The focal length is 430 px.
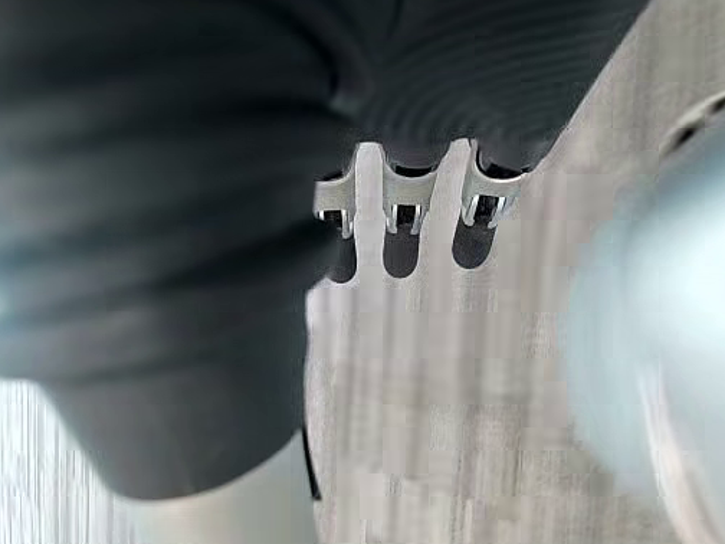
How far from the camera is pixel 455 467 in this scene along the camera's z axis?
632 mm

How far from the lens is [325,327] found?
0.785 meters

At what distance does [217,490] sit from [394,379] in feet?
2.161

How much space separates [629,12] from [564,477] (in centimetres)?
60.5

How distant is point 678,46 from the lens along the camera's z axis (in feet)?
1.616

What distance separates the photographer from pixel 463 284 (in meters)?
0.638

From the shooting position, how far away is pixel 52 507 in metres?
1.421

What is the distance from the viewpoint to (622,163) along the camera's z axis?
0.518 metres

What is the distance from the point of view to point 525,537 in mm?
567

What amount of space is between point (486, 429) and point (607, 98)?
45.3cm

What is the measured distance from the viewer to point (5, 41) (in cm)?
3.9

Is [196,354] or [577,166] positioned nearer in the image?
[196,354]

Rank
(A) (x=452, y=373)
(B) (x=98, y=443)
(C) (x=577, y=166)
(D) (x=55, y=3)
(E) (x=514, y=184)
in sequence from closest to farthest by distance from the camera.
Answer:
(D) (x=55, y=3) < (B) (x=98, y=443) < (E) (x=514, y=184) < (C) (x=577, y=166) < (A) (x=452, y=373)

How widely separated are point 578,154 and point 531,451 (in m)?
0.390

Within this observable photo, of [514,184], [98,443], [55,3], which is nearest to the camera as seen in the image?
[55,3]

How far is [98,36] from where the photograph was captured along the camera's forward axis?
4.2 centimetres

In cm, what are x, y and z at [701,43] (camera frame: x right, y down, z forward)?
(36.6, -24.6, 48.0)

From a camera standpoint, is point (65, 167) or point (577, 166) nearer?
point (65, 167)

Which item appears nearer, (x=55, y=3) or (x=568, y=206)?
(x=55, y=3)

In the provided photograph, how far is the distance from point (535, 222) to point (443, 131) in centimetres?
52.9

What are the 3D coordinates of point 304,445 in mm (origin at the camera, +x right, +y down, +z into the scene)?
(-10, 30, 74)

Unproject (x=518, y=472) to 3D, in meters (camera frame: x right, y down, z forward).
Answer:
(0.216, 0.278, 0.577)
